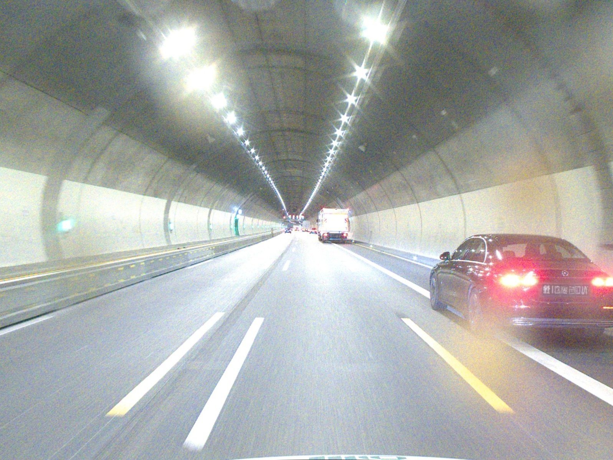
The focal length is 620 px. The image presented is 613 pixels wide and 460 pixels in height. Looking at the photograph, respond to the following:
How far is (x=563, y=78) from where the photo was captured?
1372 cm

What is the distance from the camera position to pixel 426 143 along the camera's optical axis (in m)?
27.4

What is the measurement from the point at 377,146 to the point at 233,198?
42980mm

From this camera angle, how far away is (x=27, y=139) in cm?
2029

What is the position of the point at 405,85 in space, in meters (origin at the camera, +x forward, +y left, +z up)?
(22.99, -3.71, 5.14)

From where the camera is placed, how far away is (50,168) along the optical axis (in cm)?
2311

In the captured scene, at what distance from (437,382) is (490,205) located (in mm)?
17962

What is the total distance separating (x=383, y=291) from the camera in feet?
49.9

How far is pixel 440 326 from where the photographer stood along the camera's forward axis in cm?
993

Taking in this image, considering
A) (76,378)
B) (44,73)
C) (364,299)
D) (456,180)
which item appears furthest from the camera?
(456,180)

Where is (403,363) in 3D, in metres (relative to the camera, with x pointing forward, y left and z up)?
(7.05, -1.11, -1.46)

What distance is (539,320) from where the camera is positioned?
24.1 feet

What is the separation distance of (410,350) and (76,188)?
2174 cm

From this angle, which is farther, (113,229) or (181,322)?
(113,229)

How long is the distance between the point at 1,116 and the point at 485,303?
15.4 metres

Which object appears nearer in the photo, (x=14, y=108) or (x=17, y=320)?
(x=17, y=320)

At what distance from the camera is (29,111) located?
1928cm

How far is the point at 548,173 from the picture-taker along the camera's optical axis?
17.1 m

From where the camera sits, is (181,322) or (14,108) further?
(14,108)

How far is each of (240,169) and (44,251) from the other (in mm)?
37680

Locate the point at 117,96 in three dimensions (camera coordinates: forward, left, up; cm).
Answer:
(2379, 721, 484)

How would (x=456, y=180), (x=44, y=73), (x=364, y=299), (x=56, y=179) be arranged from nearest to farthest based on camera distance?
(x=364, y=299)
(x=44, y=73)
(x=56, y=179)
(x=456, y=180)

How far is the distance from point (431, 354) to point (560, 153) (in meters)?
10.3
